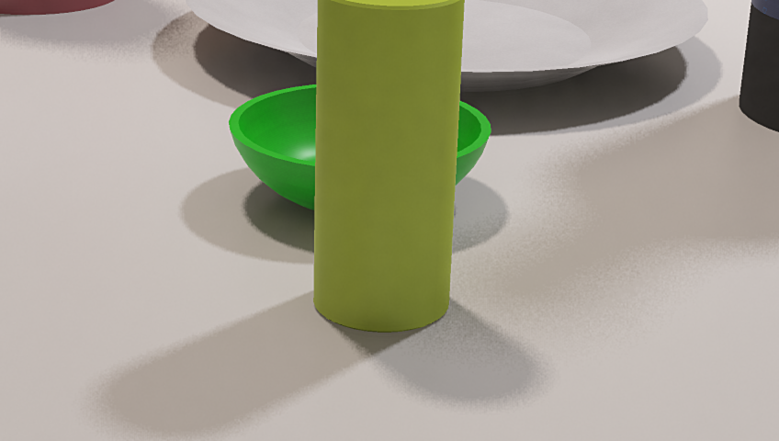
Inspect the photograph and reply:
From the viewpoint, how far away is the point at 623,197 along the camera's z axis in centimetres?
49.6

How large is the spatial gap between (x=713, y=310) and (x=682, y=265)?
2.9 cm

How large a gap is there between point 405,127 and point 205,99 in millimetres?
206

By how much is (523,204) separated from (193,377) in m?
0.148

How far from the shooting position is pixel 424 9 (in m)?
0.372

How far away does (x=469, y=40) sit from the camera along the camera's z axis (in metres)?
0.642

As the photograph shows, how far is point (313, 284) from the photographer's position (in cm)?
41.5

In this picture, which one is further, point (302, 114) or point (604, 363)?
point (302, 114)

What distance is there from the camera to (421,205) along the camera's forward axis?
0.392m

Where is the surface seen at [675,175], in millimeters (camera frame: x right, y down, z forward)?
(95, -15, 516)

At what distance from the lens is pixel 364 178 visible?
387mm

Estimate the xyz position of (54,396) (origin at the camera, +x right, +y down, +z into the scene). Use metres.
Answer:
(-0.079, 0.042, 0.368)

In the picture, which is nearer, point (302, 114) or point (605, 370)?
point (605, 370)

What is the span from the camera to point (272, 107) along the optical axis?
1.651 ft

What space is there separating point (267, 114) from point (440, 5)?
0.138 meters

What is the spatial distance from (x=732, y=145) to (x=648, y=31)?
0.100 m

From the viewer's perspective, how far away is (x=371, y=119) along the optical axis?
38.1 cm

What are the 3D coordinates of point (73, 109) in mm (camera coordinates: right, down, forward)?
(-113, -40, 559)

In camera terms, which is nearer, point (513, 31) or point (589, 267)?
point (589, 267)

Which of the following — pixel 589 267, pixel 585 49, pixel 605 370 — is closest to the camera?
pixel 605 370

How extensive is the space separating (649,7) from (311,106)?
0.205 metres

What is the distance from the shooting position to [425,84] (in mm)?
379

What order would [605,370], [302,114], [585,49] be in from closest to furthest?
[605,370] → [302,114] → [585,49]
